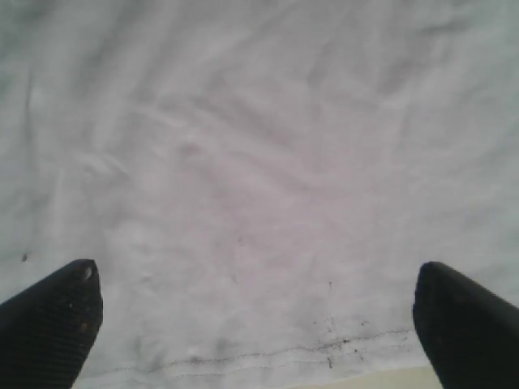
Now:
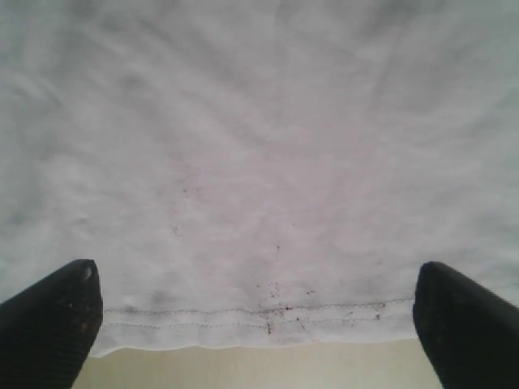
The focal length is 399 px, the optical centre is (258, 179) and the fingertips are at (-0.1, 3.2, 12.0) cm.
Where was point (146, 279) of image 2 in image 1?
[209, 329]
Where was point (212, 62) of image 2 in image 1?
[255, 125]
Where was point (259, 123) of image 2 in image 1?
[300, 173]
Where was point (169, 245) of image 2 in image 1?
[228, 293]
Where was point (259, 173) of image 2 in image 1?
[305, 216]
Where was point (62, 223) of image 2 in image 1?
[127, 283]
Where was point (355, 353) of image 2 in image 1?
[413, 378]
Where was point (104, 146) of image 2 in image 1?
[165, 208]
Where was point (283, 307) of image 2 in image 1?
[341, 340]
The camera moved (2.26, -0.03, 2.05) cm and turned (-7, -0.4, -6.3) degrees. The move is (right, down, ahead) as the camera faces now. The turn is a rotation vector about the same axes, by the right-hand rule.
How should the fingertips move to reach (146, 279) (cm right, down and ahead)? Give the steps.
Same point in image 1: (209, 329)
Lens distortion: small
With the camera's turn undone = (209, 329) rotated by (7, 0.4, 6.3) degrees = (201, 270)
Shift in x = 201 - 146 = 55 px
Pixels from centre = 201 - 258 = -57 px
Depth = (focal length * move right - pixels from centre * move ahead) / shift = (399 * 2.26 - (-57) * 2.05) / 55 = (901.74 - (-116.85)) / 55 = 1018.59 / 55 = 18.5 cm
Right of the camera = (x - centre x) * depth / focal length = (146 - 258) * 18.5 / 399 = -5.2 cm
Down from the camera = (y - centre y) * depth / focal length = (279 - 179) * 18.5 / 399 = 4.6 cm
From the fingertips = (right, down, depth) - fingertips = (-5.2, 4.6, 18.5) - (-0.1, 3.2, 12.0) = (-5.1, 1.4, 6.5) cm
Between the fingers? no
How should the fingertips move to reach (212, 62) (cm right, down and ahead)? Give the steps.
Same point in image 1: (255, 125)
Lens distortion: small
With the camera's turn undone = (255, 125) rotated by (7, 0.4, 6.3) degrees = (267, 75)
Shift in x = 267 - 212 = 55 px
Pixels from centre = 267 - 258 = 9 px
Depth = (focal length * move right - pixels from centre * move ahead) / shift = (399 * 2.26 - 9 * 2.05) / 55 = (901.74 - 18.45) / 55 = 883.29 / 55 = 16.1 cm
Right of the camera = (x - centre x) * depth / focal length = (212 - 258) * 16.1 / 399 = -1.9 cm
Down from the camera = (y - centre y) * depth / focal length = (62 - 179) * 16.1 / 399 = -4.7 cm
From the fingertips = (right, down, depth) - fingertips = (-1.9, -4.7, 16.1) - (-0.1, 3.2, 12.0) = (-1.8, -7.9, 4.1) cm
Between the fingers? no
